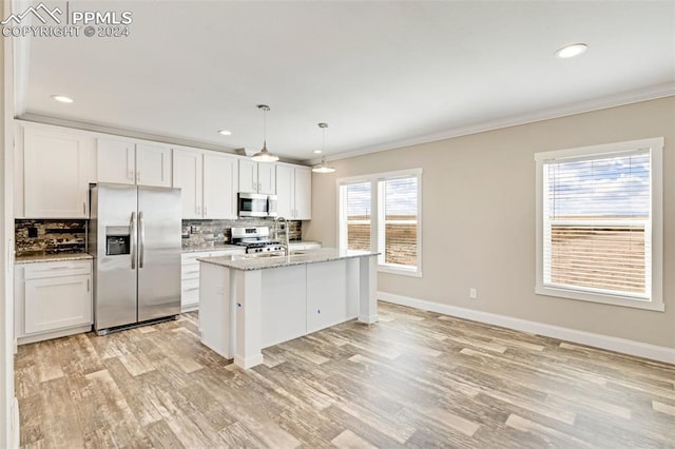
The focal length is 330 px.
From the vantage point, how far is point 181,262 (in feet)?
15.1

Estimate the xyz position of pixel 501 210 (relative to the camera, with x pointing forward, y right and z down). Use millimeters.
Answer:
(4129, 2022, -176)

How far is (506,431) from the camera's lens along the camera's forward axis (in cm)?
211

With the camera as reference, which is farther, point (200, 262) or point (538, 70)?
point (200, 262)

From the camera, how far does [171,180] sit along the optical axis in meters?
4.81

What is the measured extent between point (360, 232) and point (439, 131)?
6.96 feet

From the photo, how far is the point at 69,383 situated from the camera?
271 centimetres

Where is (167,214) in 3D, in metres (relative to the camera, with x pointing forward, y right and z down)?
(4.34, -2.20, -0.13)

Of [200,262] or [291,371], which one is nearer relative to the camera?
[291,371]

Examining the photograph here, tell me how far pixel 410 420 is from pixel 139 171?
4379 mm

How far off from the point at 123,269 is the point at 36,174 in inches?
55.2

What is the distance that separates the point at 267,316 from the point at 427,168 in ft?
9.97

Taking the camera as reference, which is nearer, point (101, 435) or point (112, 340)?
point (101, 435)

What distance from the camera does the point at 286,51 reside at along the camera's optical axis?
2.44 metres

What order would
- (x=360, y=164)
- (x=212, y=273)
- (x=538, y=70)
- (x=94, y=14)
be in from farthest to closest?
(x=360, y=164) > (x=212, y=273) > (x=538, y=70) > (x=94, y=14)

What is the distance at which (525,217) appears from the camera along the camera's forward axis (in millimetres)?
3928

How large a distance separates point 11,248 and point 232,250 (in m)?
3.46

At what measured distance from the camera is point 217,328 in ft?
10.9

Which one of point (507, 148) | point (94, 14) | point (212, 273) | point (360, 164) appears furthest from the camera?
point (360, 164)

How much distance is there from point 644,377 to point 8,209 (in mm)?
4419

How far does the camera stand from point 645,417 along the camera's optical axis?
225cm

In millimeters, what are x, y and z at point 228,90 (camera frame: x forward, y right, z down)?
(3135, -1022, -1259)

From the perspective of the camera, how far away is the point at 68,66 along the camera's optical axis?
266 centimetres
